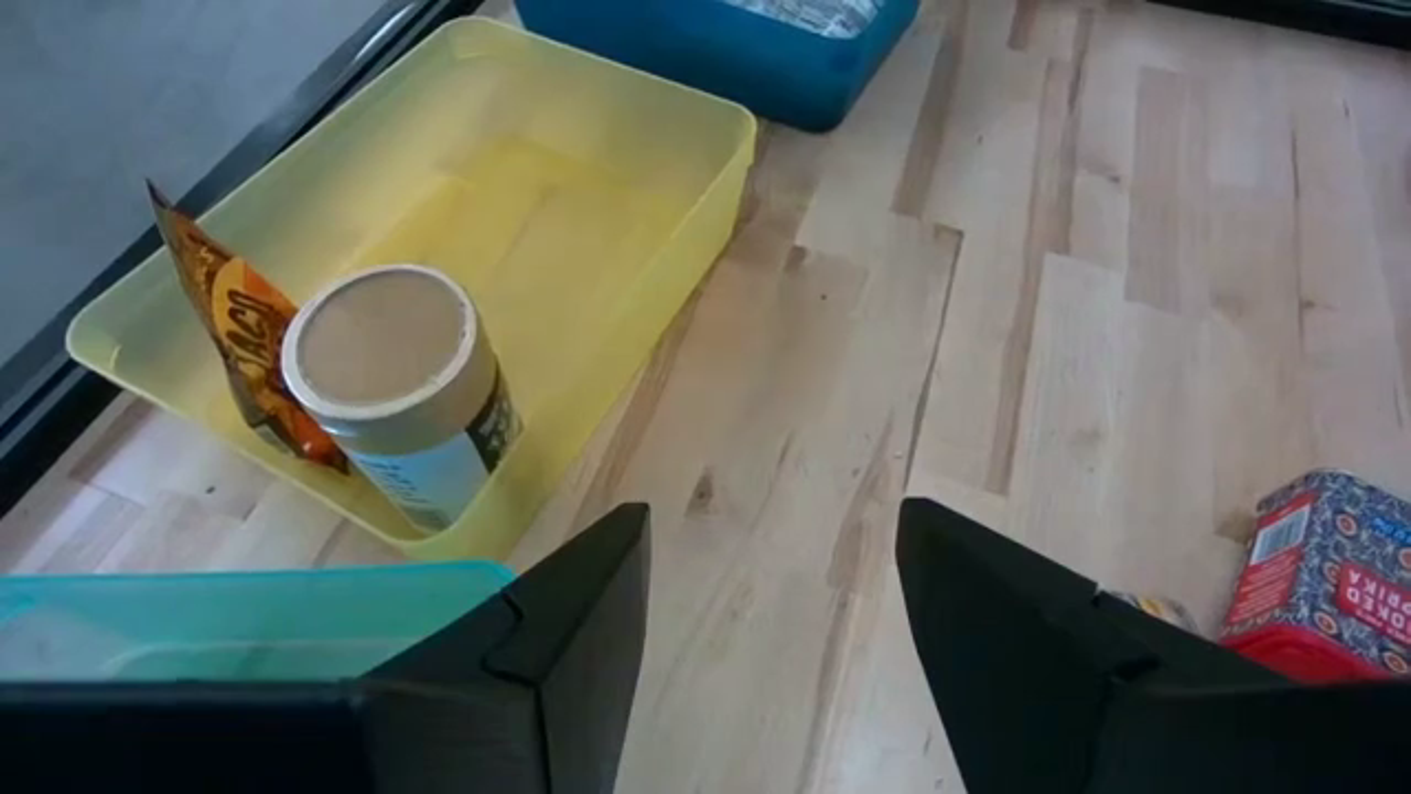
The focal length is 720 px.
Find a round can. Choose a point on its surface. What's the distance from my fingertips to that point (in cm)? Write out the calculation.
Where the fingertips would meet: at (777, 528), depth ≈ 11.0 cm
Round can: at (393, 378), depth ≈ 21.1 cm
Ahead = object depth − fingertip depth = 21.1 − 11.0 = 10.1 cm
Right of the fingertips ≈ -10.4 cm
Down from the fingertips ≈ -2.7 cm
Total distance = √(ahead² + right² + down²) = √(10.1² + (-10.4)² + (-2.7)²) = 14.7 cm
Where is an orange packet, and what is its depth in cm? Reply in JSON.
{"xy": [248, 309], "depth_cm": 26.2}
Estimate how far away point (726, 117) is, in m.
0.35
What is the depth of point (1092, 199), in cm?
41.2
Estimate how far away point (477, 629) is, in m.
0.07
